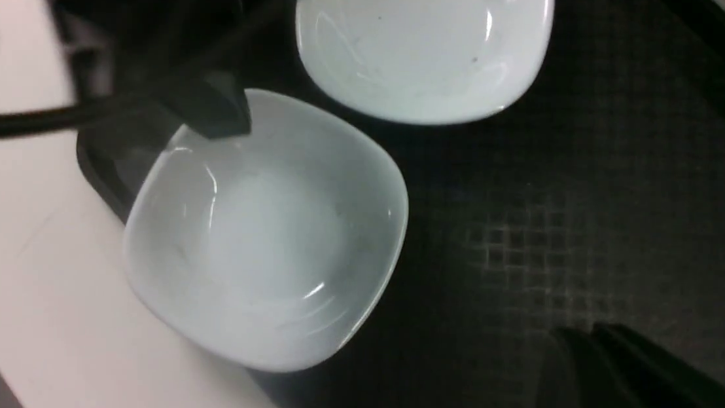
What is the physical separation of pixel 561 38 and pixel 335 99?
0.411 ft

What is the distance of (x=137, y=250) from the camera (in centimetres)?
30.3

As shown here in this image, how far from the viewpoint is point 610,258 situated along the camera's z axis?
29.8cm

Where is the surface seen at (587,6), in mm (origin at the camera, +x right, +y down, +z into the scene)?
(121, -106, 322)

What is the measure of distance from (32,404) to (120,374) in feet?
0.159

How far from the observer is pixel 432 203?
0.311 m

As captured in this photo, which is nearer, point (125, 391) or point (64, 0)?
point (64, 0)

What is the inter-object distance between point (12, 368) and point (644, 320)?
0.325m

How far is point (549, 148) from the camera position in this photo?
1.019 feet

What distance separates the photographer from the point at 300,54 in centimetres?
31.9

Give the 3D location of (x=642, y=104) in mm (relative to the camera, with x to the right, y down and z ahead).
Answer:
(146, -52, 311)

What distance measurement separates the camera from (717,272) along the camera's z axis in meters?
0.292

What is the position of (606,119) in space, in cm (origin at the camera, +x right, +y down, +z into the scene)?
(12.7, -4.4, 31.1)

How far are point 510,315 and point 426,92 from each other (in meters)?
0.122

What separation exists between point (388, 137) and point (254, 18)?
10.0 cm

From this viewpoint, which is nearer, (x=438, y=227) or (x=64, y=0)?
(x=64, y=0)

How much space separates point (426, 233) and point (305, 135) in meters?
0.082

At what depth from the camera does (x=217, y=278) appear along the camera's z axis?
310 millimetres

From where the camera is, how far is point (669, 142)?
30.6 centimetres

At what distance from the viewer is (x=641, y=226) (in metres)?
0.299
